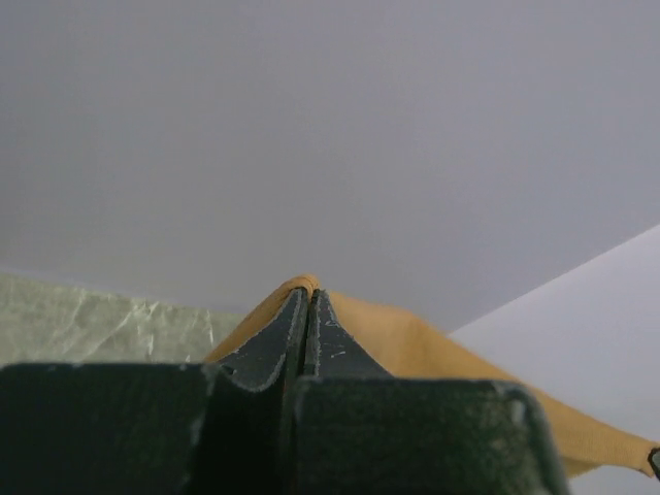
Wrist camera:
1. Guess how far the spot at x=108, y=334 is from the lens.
About 22.5 inches.
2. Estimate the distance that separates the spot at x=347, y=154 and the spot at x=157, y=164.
About 8.3 inches.
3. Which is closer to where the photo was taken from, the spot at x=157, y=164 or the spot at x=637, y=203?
The spot at x=157, y=164.
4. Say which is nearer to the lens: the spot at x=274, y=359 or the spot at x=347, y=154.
The spot at x=274, y=359.
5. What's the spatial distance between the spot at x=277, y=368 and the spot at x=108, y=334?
About 23.2 inches.
